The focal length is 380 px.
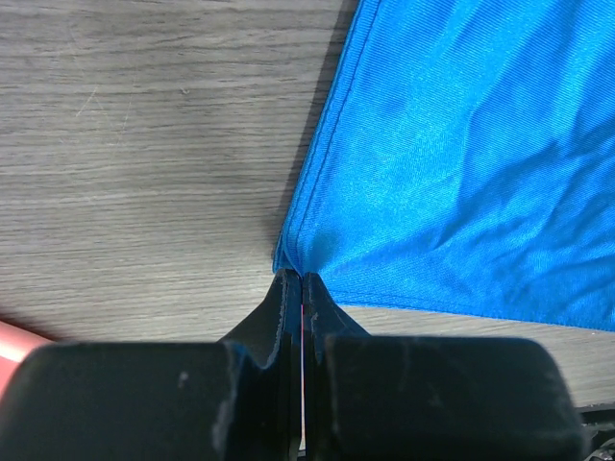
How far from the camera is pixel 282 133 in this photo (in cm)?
12.5

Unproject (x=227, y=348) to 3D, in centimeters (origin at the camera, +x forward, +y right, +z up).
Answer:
(3.4, -0.7, -1.0)

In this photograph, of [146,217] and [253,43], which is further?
[146,217]

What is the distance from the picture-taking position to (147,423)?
0.096 ft

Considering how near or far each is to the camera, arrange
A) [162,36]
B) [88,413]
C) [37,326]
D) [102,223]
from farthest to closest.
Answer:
[37,326]
[102,223]
[162,36]
[88,413]

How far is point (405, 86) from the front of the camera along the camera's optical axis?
12.3cm

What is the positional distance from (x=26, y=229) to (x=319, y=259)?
0.108 meters

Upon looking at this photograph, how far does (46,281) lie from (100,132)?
0.231 feet

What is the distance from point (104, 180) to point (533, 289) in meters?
0.205

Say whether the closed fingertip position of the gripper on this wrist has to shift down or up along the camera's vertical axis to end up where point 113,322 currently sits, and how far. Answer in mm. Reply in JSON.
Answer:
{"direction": "down", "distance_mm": 21}

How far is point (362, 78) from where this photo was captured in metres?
0.119

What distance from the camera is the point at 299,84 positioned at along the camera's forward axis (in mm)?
117

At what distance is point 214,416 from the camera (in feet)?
0.099

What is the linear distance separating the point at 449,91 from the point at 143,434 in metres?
0.131

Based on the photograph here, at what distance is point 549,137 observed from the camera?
14.4 centimetres

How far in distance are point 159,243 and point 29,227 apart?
0.043 meters

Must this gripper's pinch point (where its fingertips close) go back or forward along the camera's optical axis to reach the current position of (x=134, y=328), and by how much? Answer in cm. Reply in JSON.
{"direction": "forward", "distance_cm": 2.1}

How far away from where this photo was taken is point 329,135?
5.02 inches

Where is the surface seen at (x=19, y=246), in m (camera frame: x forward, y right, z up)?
(0.134, -0.104, -0.005)

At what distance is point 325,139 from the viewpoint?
0.420 feet

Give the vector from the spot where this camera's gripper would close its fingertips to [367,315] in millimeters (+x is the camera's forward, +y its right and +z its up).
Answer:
(44, 34, -24)

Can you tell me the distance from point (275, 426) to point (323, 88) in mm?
97

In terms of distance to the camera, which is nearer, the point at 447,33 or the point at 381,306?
the point at 447,33

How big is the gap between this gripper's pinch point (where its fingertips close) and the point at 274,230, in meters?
0.022

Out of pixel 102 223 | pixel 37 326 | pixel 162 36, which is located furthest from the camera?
pixel 37 326

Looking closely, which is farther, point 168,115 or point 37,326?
point 37,326

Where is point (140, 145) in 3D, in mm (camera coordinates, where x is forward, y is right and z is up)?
(120, -54, 28)
